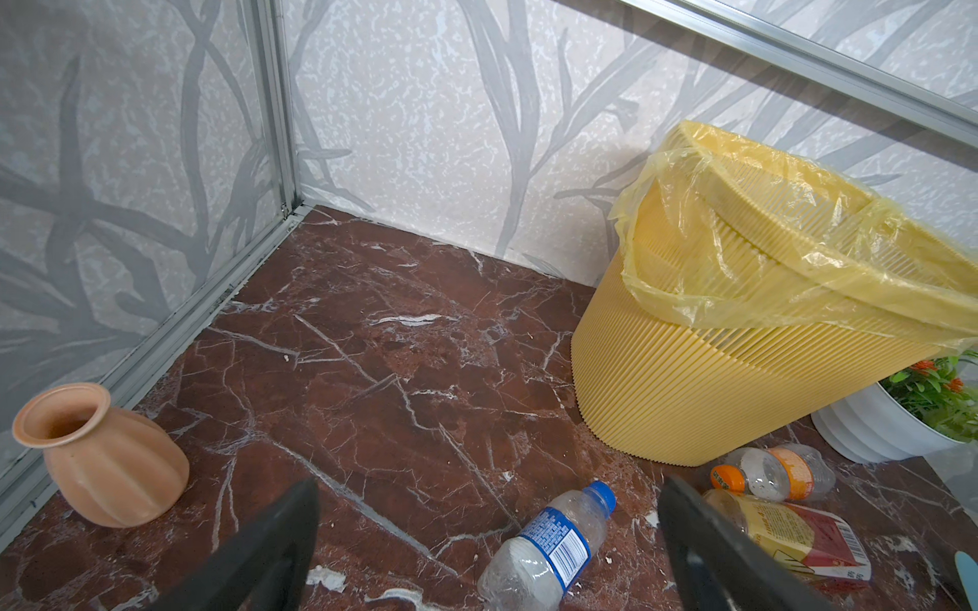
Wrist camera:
Projected onto the approach axis, the distance from the fingertips to the blue-capped bottle comes to 9.9 cm.
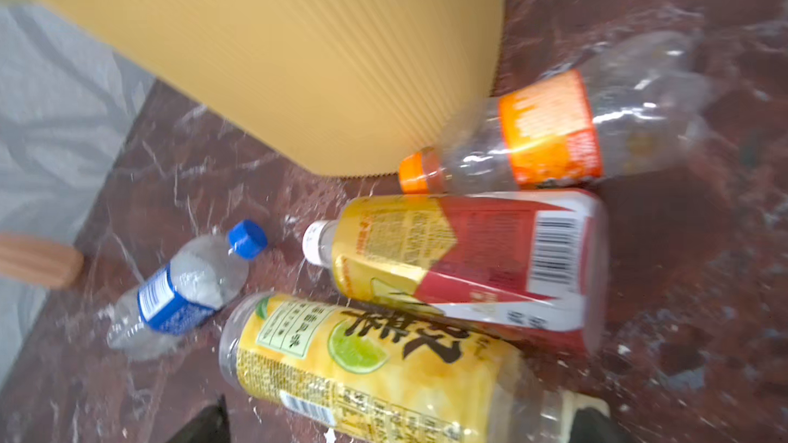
Projected onto the approach axis, the distance from the fingertips to the yellow-label bottle at (424, 386) comes to 5.3 cm.
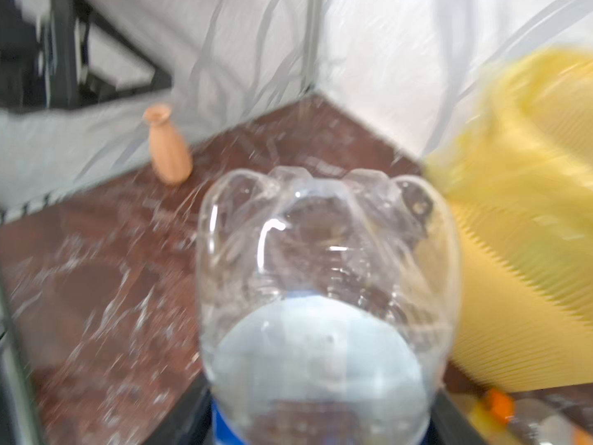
Projected onto the approach axis, the distance from the fingertips to the bottle at (536, 423) comes to 10.5 cm.
